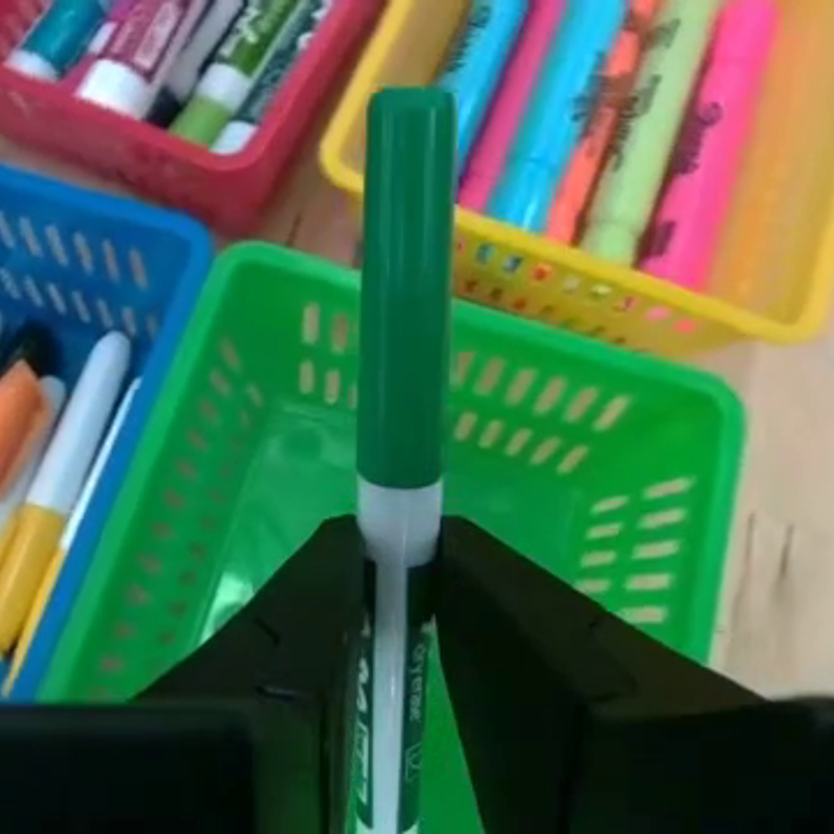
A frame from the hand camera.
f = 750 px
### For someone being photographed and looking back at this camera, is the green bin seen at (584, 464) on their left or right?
left

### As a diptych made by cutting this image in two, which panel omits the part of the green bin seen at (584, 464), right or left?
left

